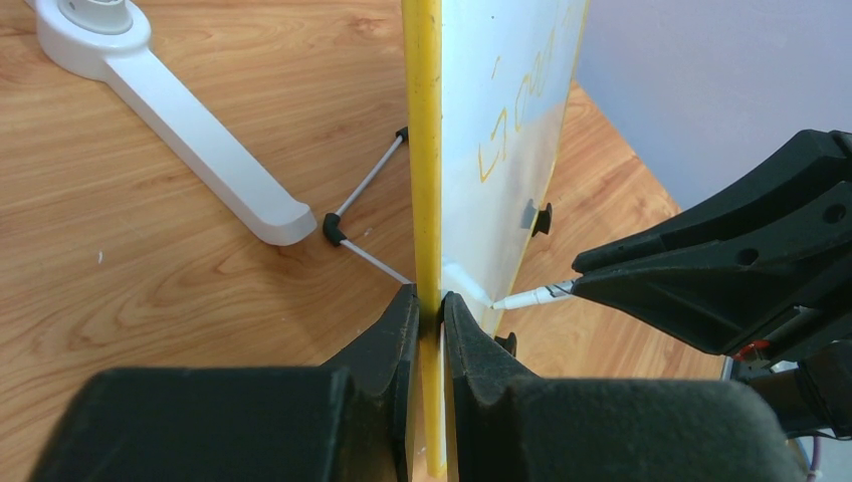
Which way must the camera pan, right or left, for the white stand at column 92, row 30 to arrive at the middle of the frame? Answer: left
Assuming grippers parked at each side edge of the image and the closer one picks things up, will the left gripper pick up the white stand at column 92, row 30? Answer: yes
